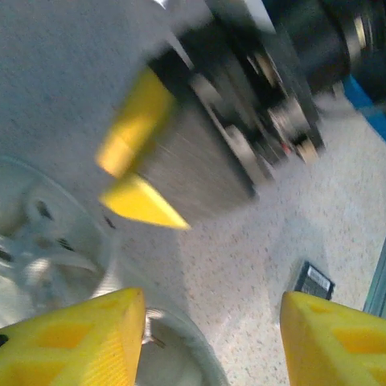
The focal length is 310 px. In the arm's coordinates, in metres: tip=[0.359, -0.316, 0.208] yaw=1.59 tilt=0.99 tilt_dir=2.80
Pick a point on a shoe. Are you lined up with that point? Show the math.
Shoe: pixel (27, 242)
Spot straight below the gripper: (98, 322)
Error right in the picture ≈ -0.060 m
Error up in the picture ≈ 0.044 m
Picture right, in the arm's axes = (cos(yaw), sin(yaw)) = (cos(1.59), sin(1.59)) = (-0.019, 1.000)
Picture up, in the arm's axes = (-sin(yaw), cos(yaw)) = (-1.000, -0.019)
Move = error right * picture right + error up * picture up = -0.060 * (-0.019, 1.000) + 0.044 * (-1.000, -0.019) = (-0.043, -0.061) m
Goal = tip + move = (0.359, -0.316) + (-0.043, -0.061) = (0.316, -0.377) m
Distance to move = sqrt((-0.043)^2 + (-0.061)^2) = 0.075 m
Lined up (within 0.02 m)? 0.075 >= 0.02, so no
